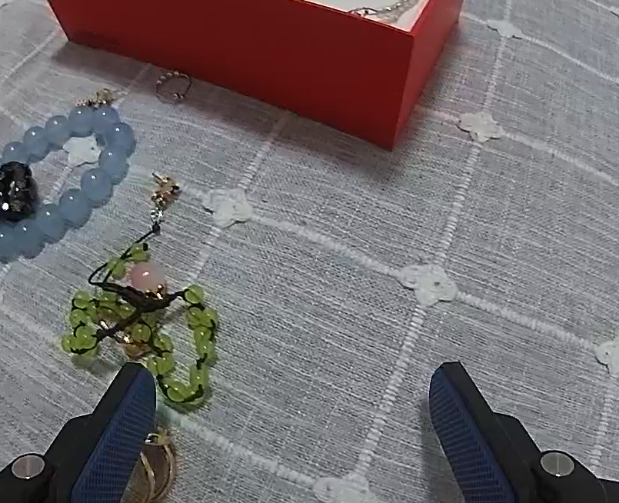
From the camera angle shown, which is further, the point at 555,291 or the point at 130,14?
the point at 130,14

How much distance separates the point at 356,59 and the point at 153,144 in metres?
0.084

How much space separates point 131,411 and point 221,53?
13.1cm

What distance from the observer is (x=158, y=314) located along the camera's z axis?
143mm

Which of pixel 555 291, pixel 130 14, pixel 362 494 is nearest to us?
pixel 362 494

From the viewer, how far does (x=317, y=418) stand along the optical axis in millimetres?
130

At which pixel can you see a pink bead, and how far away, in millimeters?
(144,278), 151 millimeters

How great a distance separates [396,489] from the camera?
120 millimetres

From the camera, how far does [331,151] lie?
0.171m

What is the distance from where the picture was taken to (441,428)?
0.108 meters

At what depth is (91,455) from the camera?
0.249 feet

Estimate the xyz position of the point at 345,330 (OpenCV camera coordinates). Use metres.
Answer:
(0.011, 0.024, 0.141)

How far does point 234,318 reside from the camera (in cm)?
14.4

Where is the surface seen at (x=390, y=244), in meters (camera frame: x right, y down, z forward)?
(0.026, -0.002, 0.153)

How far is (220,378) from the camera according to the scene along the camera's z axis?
13.5 cm

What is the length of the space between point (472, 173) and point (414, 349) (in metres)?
0.069

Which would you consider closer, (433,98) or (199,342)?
(199,342)

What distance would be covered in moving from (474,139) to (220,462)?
0.144 meters
